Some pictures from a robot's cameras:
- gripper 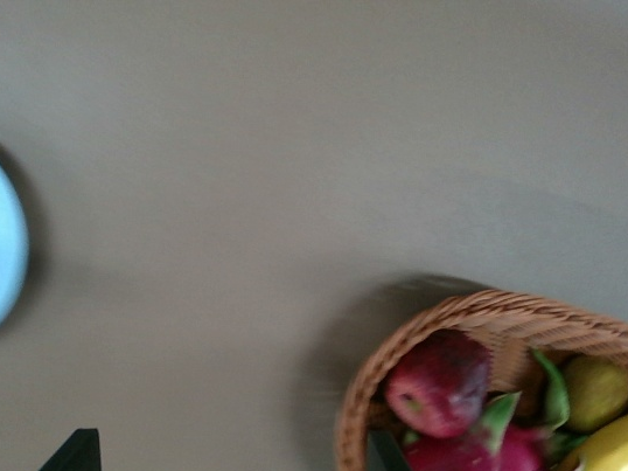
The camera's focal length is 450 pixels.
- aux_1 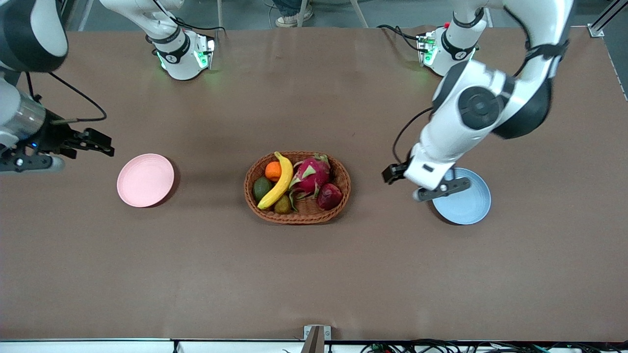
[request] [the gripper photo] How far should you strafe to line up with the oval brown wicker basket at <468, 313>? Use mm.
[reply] Something like 167mm right.
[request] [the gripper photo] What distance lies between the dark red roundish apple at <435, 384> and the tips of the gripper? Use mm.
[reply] 219mm away.
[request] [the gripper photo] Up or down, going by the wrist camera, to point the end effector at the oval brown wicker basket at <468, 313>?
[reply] The answer is up.
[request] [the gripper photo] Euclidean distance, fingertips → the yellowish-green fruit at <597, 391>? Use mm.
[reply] 362mm, roughly.
